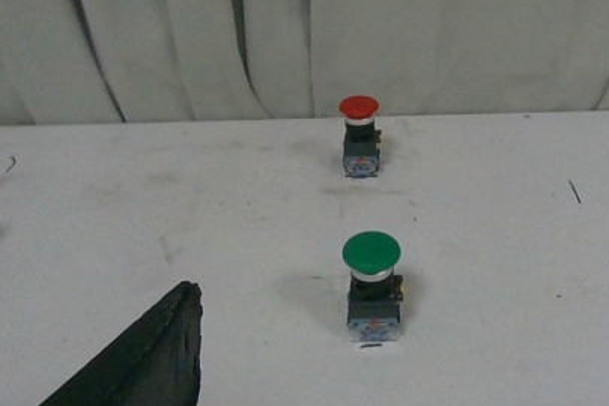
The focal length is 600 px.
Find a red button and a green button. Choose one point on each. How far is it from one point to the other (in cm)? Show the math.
Red button: pixel (358, 106), depth: about 57.4 cm
Green button: pixel (370, 251), depth: about 38.3 cm
Offset across the image: about 10.8 cm
Depth offset = 57.4 - 38.3 = 19.1 cm
Distance = sqrt(offset across the image^2 + depth offset^2) = sqrt(10.8^2 + 19.1^2) = 21.9 cm
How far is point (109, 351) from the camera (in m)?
0.080
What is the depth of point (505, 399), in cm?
37.9
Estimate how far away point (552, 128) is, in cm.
67.8
